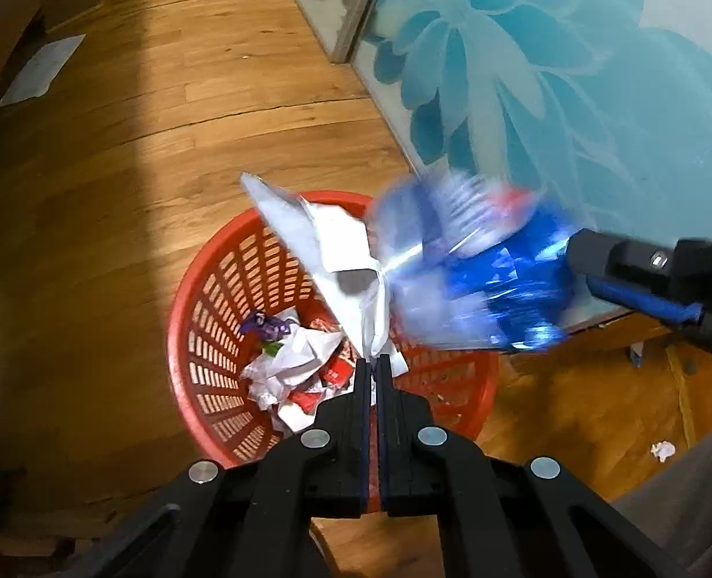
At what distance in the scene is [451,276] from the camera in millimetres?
147

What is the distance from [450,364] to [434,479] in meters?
0.280

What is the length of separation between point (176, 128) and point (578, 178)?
658mm

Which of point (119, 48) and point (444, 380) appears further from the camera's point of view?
point (119, 48)

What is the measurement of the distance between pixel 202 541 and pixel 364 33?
840 mm

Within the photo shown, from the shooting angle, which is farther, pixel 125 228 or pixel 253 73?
pixel 253 73

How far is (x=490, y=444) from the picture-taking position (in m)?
0.508

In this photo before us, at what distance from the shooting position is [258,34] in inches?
27.58

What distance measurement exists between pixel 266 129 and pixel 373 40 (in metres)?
0.298

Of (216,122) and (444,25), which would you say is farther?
(216,122)

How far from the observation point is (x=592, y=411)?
574mm

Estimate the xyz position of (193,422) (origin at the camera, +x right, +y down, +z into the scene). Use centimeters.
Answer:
(-11.2, 9.2, 21.4)

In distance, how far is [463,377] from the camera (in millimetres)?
310

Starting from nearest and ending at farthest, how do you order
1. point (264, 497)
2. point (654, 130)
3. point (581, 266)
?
point (264, 497)
point (581, 266)
point (654, 130)

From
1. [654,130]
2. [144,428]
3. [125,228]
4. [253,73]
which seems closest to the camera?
[654,130]

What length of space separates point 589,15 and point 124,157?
0.729m

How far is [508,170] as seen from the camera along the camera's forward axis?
1.461 feet

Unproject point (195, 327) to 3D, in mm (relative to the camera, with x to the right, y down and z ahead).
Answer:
(-129, 31, 264)

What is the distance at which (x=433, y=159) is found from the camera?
0.587 m

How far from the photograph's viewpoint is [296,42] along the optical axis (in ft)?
2.356

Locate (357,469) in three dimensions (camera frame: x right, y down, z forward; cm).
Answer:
(0.0, 4.1, 7.3)

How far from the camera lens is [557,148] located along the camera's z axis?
14.09 inches

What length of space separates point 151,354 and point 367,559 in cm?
42.6
